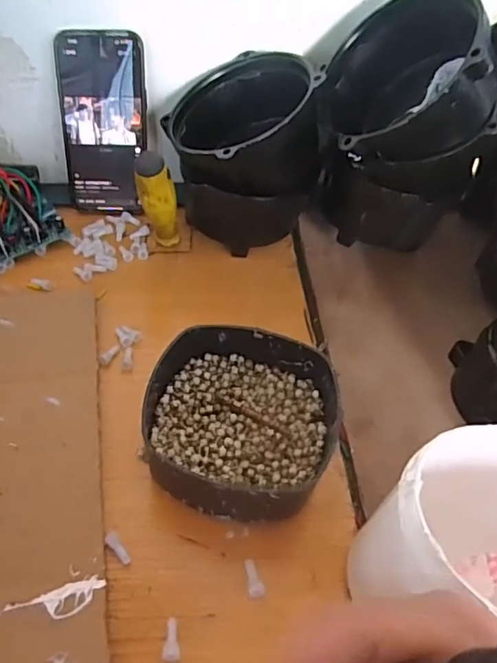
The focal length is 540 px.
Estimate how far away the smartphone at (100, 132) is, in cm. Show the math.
Opposite edges: (97, 29), (107, 213)
Physical span across the view ≈ 17.6 cm
Span in the image = √((107 − 97)² + (213 − 29)²) = 184 px
Depth = focal length × physical span ÷ span in the image = 540 × 17.6 ÷ 184 = 51.7 cm
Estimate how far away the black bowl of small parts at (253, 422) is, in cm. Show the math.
Opposite edges: (141, 422), (341, 422)
Physical span across the view ≈ 13.3 cm
Span in the image = 341 − 141 = 200 px
Depth = focal length × physical span ÷ span in the image = 540 × 13.3 ÷ 200 = 35.9 cm
